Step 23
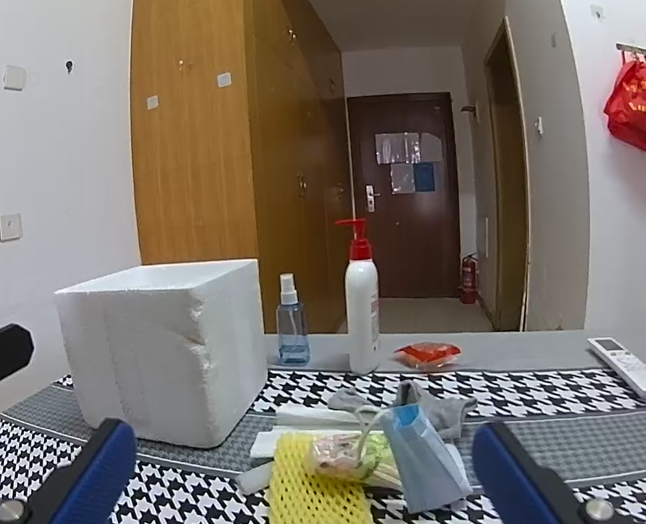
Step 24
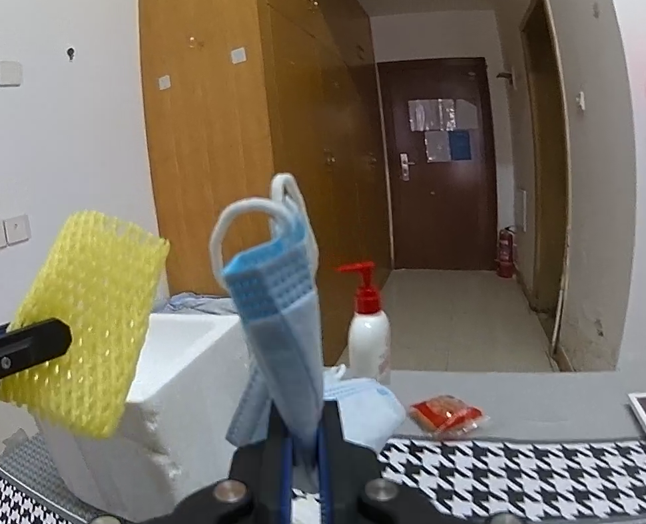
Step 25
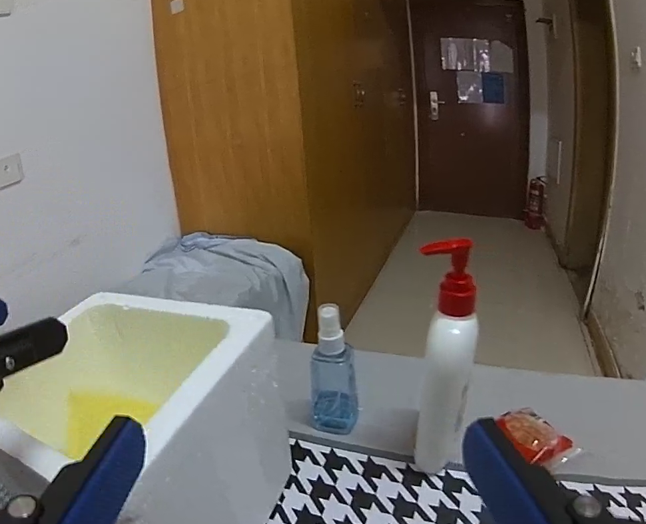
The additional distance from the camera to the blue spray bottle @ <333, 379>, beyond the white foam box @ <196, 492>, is 16 centimetres.
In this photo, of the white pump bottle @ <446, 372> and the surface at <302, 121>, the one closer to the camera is the white pump bottle @ <446, 372>.
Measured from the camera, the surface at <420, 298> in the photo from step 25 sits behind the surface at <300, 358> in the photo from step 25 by 165 centimetres.
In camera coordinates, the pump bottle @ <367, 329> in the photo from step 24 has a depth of 40 centimetres.
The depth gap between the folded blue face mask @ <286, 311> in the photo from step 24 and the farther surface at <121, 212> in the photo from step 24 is 134 centimetres.
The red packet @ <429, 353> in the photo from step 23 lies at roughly 49 centimetres from the camera.
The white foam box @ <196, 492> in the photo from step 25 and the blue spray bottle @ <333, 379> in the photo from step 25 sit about 18 centimetres from each other.
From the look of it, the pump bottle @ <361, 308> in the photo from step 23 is 48 centimetres from the camera.
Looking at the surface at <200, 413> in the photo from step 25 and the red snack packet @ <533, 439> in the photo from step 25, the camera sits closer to the surface at <200, 413> in the photo from step 25.
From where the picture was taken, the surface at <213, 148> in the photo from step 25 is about 139 centimetres away.
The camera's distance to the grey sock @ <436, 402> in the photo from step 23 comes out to 34 centimetres.
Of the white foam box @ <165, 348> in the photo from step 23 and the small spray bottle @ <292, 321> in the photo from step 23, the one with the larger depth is the small spray bottle.
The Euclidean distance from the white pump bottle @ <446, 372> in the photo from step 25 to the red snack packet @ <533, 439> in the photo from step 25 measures 12 centimetres.
